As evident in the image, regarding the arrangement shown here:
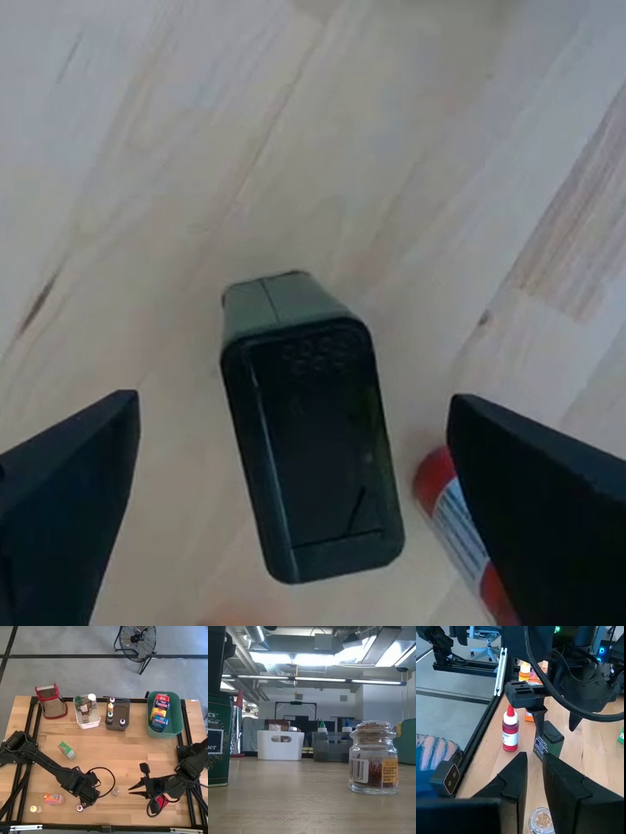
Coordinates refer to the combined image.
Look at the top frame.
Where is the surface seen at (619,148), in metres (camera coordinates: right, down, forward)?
(0.101, -0.055, 0.202)

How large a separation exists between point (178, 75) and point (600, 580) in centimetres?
16.8

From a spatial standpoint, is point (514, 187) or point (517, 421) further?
point (514, 187)

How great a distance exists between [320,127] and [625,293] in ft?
0.399

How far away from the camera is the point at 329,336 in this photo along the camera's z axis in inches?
4.47

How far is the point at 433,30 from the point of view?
0.185 m

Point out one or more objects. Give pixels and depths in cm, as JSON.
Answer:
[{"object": "dark green black-pepper tin", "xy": [312, 433], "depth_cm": 11.6}]

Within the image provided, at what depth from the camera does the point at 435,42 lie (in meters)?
0.186

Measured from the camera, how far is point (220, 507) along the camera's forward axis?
0.669 feet

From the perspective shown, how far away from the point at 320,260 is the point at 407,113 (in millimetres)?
55

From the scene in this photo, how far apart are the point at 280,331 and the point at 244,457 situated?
28mm

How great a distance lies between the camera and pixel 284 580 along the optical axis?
12.1cm

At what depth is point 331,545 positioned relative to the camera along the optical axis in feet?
0.395

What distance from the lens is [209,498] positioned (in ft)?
0.665

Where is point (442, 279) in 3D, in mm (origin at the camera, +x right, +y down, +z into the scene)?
(43, -12, 201)

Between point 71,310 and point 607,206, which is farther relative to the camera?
point 607,206

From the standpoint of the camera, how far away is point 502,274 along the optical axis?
0.667 ft
